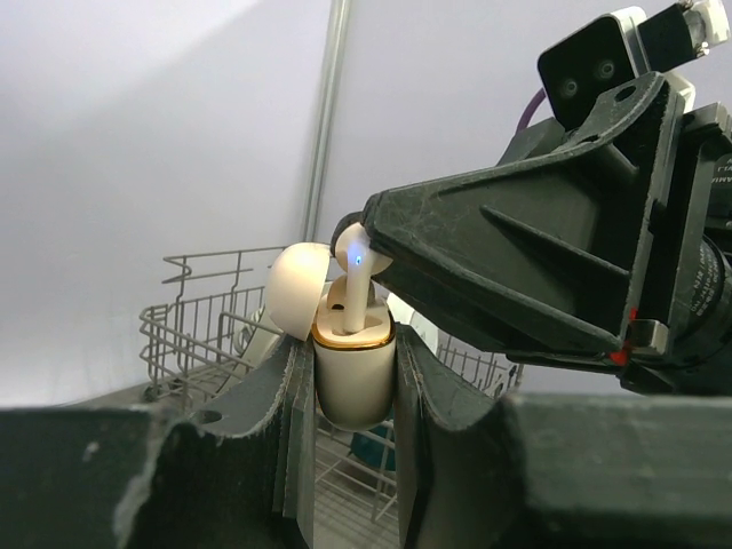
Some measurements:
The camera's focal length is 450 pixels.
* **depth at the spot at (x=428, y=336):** 80.6 centimeters
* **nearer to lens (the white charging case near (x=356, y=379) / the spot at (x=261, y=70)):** the white charging case near (x=356, y=379)
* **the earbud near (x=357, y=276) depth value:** 11.8 centimeters
